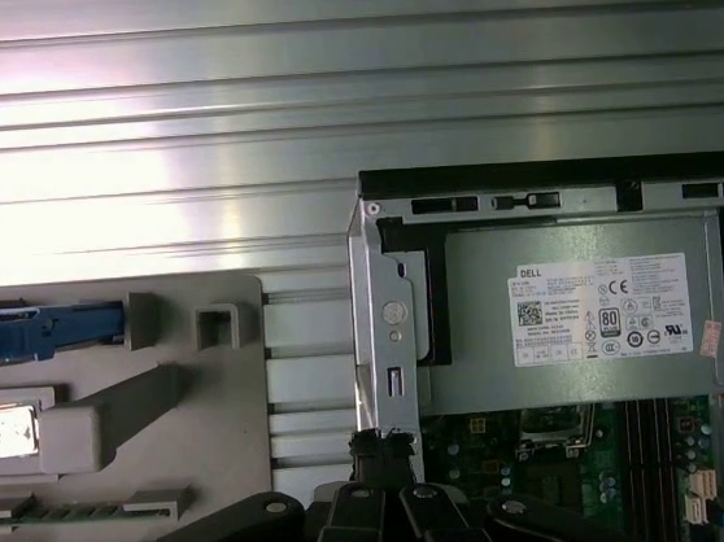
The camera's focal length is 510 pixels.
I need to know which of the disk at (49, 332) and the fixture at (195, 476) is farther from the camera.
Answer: The fixture
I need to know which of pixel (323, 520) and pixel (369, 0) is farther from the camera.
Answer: Pixel (369, 0)
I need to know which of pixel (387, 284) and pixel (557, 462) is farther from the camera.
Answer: Pixel (557, 462)
